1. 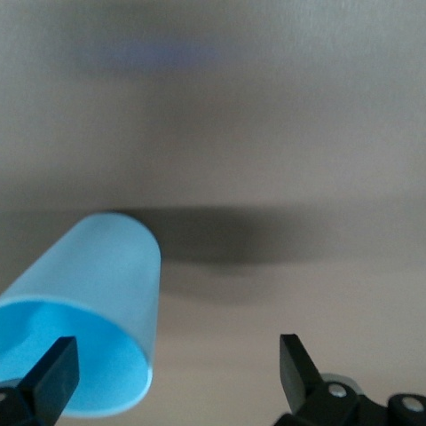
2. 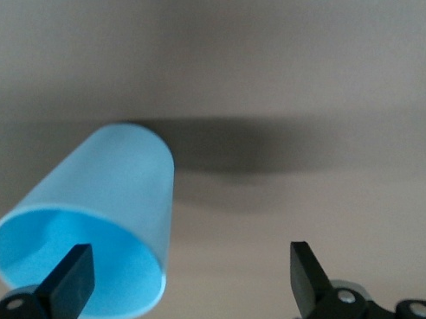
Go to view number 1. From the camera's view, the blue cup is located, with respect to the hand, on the left.
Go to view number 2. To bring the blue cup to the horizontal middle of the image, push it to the right.
